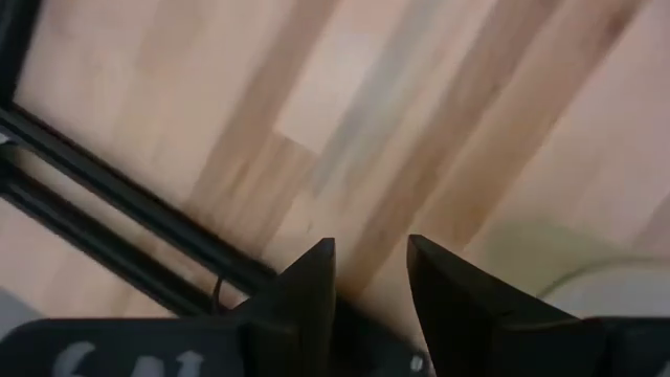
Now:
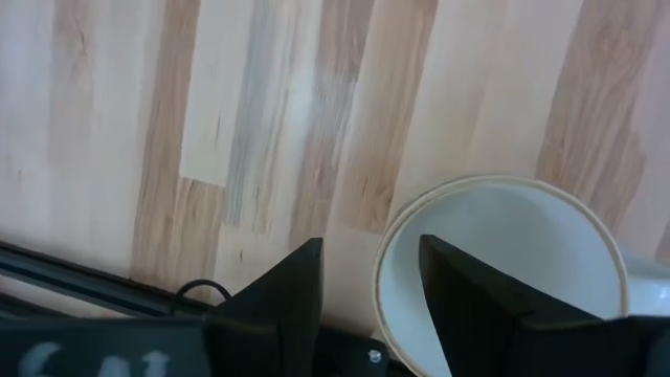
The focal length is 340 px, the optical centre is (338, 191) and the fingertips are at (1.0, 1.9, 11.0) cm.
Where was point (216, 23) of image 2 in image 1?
out of view
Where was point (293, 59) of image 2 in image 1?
[440, 56]
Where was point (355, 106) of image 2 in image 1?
[480, 129]
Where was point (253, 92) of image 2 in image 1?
[383, 75]
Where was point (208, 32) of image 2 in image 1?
out of view
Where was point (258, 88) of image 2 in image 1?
[389, 73]
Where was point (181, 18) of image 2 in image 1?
out of view
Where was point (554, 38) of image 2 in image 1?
out of view
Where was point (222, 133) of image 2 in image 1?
[337, 101]
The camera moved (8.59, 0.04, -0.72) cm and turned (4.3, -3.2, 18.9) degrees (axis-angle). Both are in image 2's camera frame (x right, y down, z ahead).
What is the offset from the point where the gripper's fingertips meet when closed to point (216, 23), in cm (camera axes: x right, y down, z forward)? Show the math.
Same point in image 1: out of view, so can't triangulate
Depth ≈ 25.9 cm
Right of the camera = (x − centre x) × depth / focal length = (216 − 338) × 25.9 / 340 = -9.3 cm
Down from the camera = (y − centre y) × depth / focal length = (23 − 191) × 25.9 / 340 = -12.8 cm
From the fingertips = (right, down, depth) − fingertips = (-9.3, -12.8, 25.9) − (1.0, 1.9, 11.0) = (-10.3, -14.7, 14.9) cm
If I closed now, would that point be between the fingertips? no
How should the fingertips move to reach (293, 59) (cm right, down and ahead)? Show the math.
Same point in image 1: (440, 56)
Lens distortion: small
Without the rotation = (440, 56) rotated by (-4.3, 3.2, -18.9) degrees = (413, 55)
Disparity in x = 413 − 293 = 120 px
Pixels from centre = 413 − 338 = 75 px
Depth = (focal length × move right − pixels from centre × move ahead) / disparity = (340 × 8.59 − 75 × (-0.72)) / 120 = (2920.6 − (-54)) / 120 = 2974.6 / 120 = 24.8 cm
Right of the camera = (x − centre x) × depth / focal length = (293 − 338) × 24.8 / 340 = -3.3 cm
Down from the camera = (y − centre y) × depth / focal length = (59 − 191) × 24.8 / 340 = -9.6 cm
From the fingertips = (right, down, depth) − fingertips = (-3.3, -9.6, 24.8) − (1.0, 1.9, 11.0) = (-4.3, -11.5, 13.8) cm
If I closed now, would that point be between the fingertips? no
